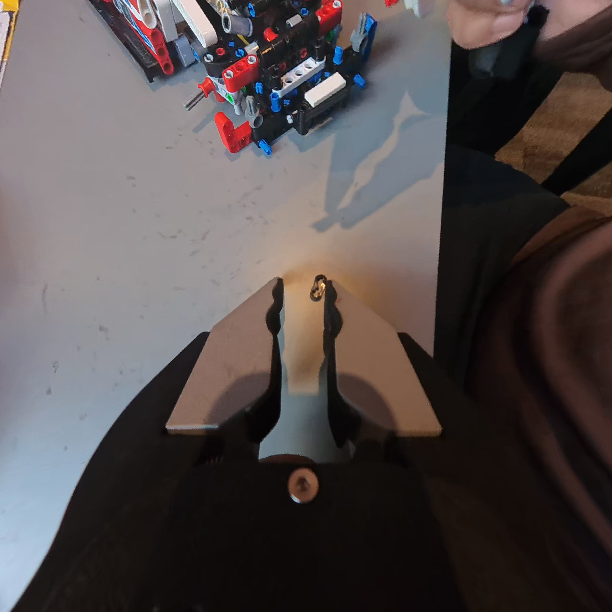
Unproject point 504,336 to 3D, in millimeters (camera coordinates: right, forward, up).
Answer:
(155, 200, -24)

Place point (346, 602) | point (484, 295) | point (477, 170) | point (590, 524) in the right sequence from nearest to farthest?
point (346, 602) → point (590, 524) → point (484, 295) → point (477, 170)

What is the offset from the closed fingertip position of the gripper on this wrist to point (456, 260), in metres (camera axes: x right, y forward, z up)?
(0.144, 0.093, 0.028)

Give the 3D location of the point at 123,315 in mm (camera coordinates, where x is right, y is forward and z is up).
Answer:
(-107, 151, -6)

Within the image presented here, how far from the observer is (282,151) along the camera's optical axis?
17.0cm

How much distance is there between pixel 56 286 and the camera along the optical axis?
6.00 inches

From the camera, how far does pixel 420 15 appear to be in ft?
0.373

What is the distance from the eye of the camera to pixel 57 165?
0.541ft

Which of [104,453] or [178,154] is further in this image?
[178,154]

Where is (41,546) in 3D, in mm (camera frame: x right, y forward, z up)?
(-134, 130, -122)

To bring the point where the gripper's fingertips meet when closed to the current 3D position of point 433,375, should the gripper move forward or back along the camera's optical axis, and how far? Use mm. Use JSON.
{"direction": "back", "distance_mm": 75}

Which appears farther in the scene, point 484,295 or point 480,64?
point 484,295

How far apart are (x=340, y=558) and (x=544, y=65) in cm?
84.4

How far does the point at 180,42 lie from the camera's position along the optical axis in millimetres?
164

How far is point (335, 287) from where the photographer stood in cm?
12.2

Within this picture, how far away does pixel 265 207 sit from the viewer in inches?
6.43

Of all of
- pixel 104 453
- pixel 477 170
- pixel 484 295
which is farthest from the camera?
pixel 477 170

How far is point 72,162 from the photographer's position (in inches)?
6.52

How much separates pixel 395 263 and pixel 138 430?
14.7 centimetres

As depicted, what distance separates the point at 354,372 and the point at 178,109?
0.677 ft

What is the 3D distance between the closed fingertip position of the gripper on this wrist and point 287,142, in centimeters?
9.6

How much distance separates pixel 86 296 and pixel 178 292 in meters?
0.053

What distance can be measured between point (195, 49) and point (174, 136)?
5.7cm

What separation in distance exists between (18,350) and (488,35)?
312 mm

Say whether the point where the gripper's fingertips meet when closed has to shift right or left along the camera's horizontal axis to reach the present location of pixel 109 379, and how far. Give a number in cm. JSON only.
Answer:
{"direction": "left", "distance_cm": 11.0}

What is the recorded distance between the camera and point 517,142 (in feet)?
3.097

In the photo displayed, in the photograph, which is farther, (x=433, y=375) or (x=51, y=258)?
(x=51, y=258)
